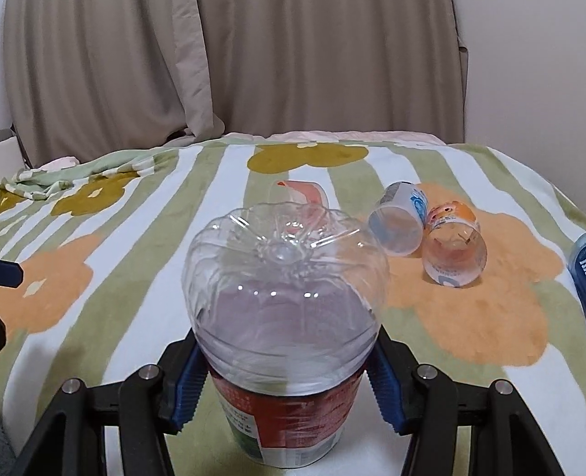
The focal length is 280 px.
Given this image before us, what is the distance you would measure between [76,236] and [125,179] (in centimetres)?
26.7

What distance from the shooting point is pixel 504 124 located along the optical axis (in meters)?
0.652

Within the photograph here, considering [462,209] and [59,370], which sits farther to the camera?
[462,209]

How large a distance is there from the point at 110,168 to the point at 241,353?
0.839 meters

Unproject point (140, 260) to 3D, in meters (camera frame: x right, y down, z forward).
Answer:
(-0.165, 0.024, 0.272)

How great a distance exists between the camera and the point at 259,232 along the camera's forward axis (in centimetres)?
8.8

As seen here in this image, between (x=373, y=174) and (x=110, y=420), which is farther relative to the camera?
(x=373, y=174)

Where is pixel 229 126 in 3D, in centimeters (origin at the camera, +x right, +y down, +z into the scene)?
(-23.0, -41.2, 95.6)

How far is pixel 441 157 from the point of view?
0.424 metres

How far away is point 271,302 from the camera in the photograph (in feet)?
0.238

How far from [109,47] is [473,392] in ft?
4.098

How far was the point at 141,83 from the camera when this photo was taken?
2.516ft

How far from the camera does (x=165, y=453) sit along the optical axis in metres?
0.046

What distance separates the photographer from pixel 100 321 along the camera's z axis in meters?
0.194

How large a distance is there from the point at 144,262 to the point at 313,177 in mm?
260

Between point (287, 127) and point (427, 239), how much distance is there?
0.859m

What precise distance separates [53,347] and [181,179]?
35.4 cm

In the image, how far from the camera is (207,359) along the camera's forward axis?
8.1 cm

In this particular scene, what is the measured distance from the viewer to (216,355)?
2.93 inches

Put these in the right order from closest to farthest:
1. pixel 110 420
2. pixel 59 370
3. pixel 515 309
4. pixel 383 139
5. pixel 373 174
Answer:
pixel 110 420, pixel 59 370, pixel 515 309, pixel 373 174, pixel 383 139

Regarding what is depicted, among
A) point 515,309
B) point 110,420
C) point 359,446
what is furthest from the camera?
point 515,309

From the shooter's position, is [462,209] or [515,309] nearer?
[515,309]

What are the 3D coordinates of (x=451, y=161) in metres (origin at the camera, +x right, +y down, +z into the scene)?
(0.272, -0.133, 0.413)
